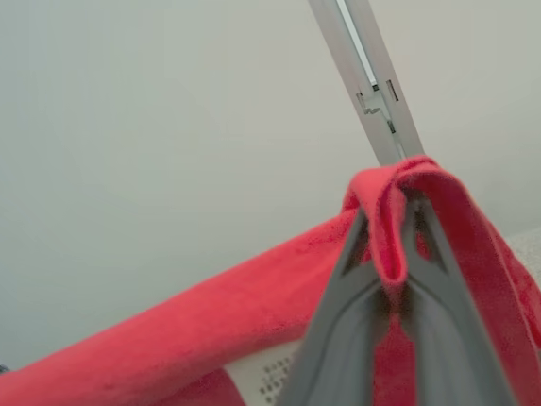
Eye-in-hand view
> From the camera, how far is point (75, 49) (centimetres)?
77.5 cm.
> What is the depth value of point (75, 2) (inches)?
29.1 in.
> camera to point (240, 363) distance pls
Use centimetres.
13.9 cm.
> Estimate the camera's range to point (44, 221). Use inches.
37.4 in.
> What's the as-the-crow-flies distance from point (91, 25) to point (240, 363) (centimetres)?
73.2 cm.
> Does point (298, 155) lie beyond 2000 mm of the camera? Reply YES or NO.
NO.
